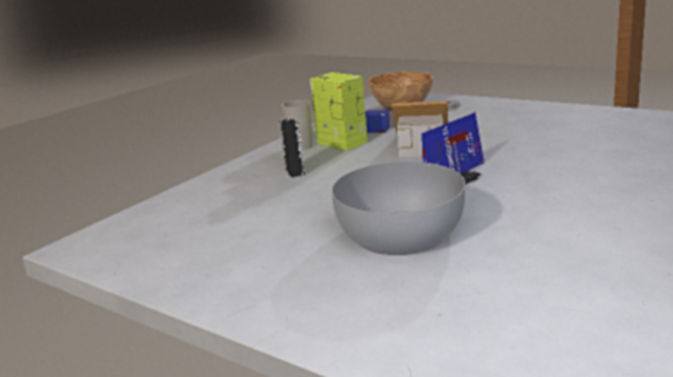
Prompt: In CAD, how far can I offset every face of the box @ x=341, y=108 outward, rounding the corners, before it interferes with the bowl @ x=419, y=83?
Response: 15 centimetres

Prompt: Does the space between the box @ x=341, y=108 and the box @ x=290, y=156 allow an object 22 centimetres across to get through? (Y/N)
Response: N

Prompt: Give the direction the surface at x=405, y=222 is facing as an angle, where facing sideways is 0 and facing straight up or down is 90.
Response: 3°

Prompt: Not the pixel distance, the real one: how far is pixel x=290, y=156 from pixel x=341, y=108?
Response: 14 centimetres

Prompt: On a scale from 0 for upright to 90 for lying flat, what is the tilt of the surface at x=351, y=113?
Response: 0°

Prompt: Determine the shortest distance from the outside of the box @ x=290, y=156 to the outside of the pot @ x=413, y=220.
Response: 18 centimetres

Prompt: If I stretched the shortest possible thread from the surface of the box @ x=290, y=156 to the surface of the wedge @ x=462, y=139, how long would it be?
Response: 20 centimetres

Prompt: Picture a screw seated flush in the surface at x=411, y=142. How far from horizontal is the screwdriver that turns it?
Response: 0°

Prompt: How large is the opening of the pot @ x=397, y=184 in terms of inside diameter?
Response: 16 centimetres

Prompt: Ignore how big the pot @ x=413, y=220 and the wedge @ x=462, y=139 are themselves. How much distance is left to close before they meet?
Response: 7 centimetres

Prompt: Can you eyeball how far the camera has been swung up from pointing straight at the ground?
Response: 68°

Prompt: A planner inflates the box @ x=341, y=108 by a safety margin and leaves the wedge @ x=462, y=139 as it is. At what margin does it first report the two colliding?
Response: 21 centimetres

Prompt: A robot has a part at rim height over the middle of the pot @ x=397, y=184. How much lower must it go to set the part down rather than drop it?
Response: 6 centimetres

